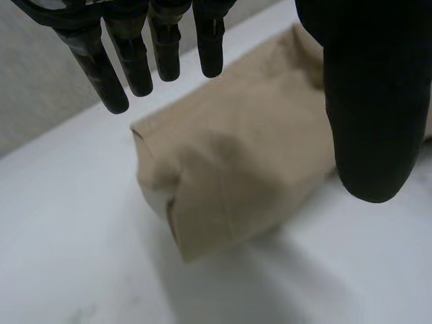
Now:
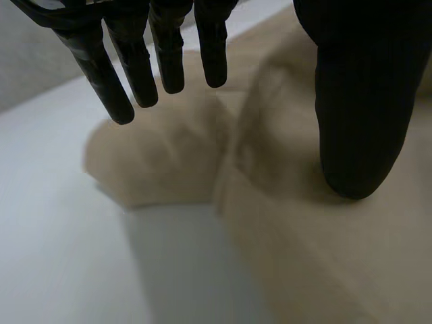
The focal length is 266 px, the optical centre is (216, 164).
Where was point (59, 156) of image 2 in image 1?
[101, 165]
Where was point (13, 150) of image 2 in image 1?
[63, 163]
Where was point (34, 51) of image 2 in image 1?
[70, 79]
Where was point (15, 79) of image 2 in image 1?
[55, 103]
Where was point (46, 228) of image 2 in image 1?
[101, 219]
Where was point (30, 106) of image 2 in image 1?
[69, 125]
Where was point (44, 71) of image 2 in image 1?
[78, 94]
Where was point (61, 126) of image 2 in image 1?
[99, 141]
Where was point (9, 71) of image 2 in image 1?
[51, 98]
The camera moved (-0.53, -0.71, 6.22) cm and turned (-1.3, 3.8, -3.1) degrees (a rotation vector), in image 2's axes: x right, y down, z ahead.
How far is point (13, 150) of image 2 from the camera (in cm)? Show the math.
Match in image 1: (63, 163)
Lens distortion: small
Without the rotation = (63, 163) rotated by (1.3, -3.8, 3.1) degrees = (39, 148)
Disparity in x = 39 - 13 = 26 px
Pixels from centre = 39 - 216 = -177 px
Depth = (focal length · move right - pixels from centre · move ahead) / disparity = (266 · (-0.53) - (-177) · 6.22) / 26 = (-140.98 - (-1100.94)) / 26 = 959.96 / 26 = 36.9 cm
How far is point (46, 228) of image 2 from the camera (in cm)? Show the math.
Match in image 1: (101, 219)
Lens distortion: small
Without the rotation = (101, 219) rotated by (1.3, -3.8, 3.1) degrees = (77, 207)
Disparity in x = 77 - 46 = 31 px
Pixels from centre = 77 - 216 = -139 px
Depth = (focal length · move right - pixels from centre · move ahead) / disparity = (266 · (-0.53) - (-139) · 6.22) / 31 = (-140.98 - (-864.58)) / 31 = 723.6 / 31 = 23.3 cm
